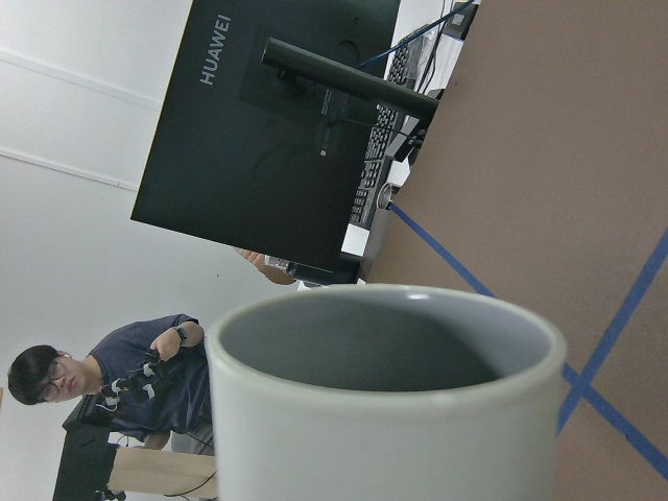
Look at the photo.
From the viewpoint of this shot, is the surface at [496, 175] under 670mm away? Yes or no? Yes
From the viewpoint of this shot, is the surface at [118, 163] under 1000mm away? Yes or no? No
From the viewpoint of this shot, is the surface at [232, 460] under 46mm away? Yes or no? No
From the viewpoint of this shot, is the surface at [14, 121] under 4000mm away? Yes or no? Yes
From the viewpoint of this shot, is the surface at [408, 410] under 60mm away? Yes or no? No
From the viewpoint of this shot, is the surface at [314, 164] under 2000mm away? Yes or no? Yes
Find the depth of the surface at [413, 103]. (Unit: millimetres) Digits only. 711
